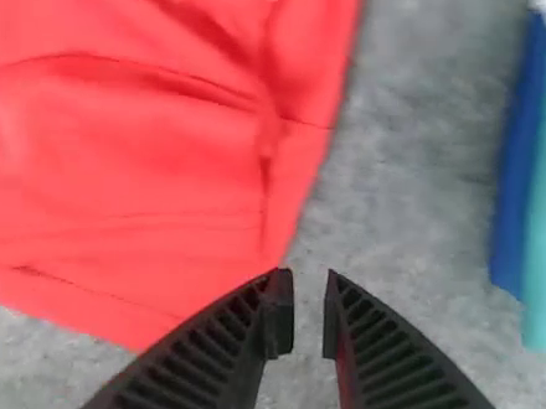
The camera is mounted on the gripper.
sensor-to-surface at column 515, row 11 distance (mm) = 192
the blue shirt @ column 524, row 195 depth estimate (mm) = 187
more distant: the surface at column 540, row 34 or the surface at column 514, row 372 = surface at column 514, row 372
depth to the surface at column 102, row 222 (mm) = 209
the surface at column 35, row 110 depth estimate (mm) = 202
